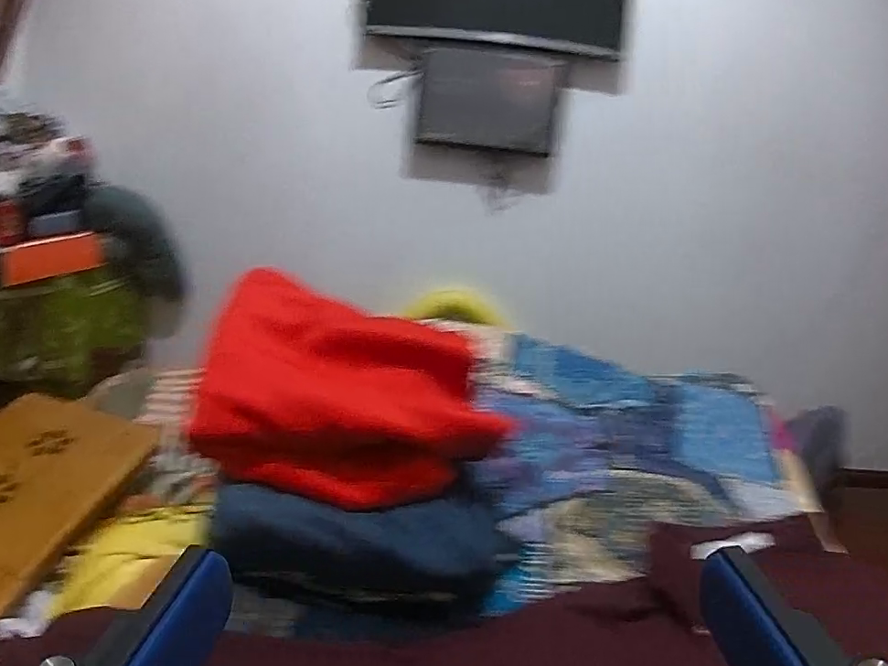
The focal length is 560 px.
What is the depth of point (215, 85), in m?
1.378
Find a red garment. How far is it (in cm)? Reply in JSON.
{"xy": [333, 402], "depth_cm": 41.6}
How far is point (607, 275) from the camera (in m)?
1.590
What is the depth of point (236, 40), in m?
1.327
